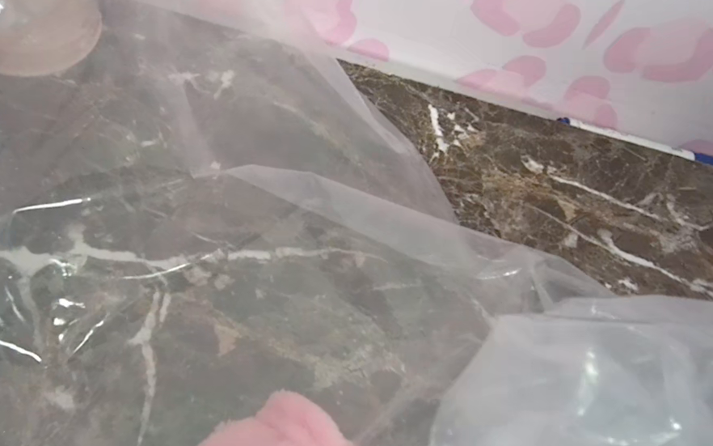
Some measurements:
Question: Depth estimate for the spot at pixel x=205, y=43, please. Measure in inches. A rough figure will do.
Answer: 14 in

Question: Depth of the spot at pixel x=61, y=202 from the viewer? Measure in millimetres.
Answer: 266 mm

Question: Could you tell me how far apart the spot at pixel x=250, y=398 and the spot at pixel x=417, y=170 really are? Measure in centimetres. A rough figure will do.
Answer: 19 cm

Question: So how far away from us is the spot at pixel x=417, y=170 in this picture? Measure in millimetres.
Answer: 373 mm

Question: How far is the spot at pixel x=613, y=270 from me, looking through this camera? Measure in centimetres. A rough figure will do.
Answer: 39 cm

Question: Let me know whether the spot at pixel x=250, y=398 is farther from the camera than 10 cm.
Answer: yes

